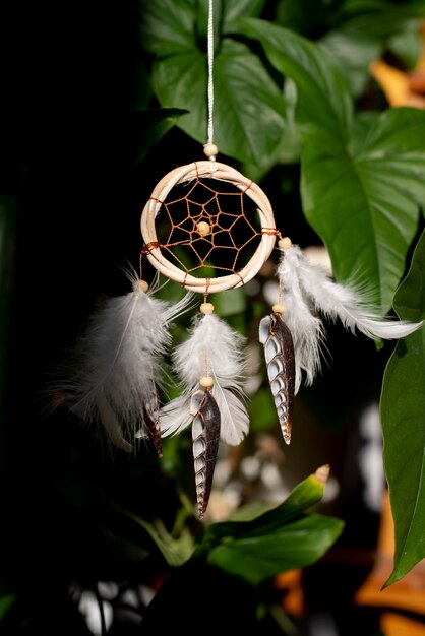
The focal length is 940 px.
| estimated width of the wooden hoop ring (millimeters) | 65 |
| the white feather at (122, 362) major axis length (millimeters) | 75 |
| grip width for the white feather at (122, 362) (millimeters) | 42 |
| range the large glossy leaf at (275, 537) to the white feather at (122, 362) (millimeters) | 172 |
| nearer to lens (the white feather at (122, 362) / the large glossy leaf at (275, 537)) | white feather |
